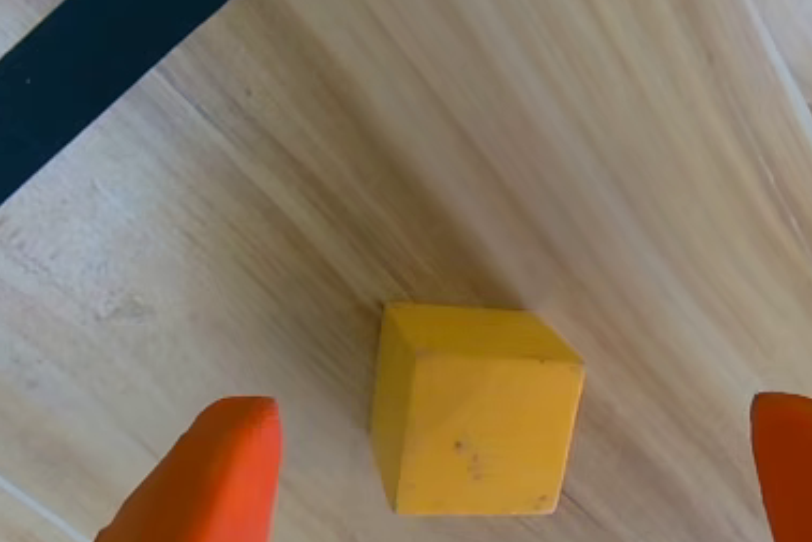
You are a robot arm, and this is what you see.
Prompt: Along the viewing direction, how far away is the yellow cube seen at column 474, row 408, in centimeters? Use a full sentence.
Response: The yellow cube seen at column 474, row 408 lies at roughly 18.7 centimeters from the camera.

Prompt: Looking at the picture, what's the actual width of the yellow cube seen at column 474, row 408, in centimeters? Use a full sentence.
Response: The yellow cube seen at column 474, row 408 is approximately 5.2 centimeters in width.

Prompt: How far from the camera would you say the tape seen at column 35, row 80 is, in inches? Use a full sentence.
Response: The z-distance from the camera to the tape seen at column 35, row 80 is 6.9 inches.

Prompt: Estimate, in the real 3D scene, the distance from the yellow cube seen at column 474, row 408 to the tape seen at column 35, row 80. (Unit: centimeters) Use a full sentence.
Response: The direct distance between the yellow cube seen at column 474, row 408 and the tape seen at column 35, row 80 works out to 11.6 centimeters.

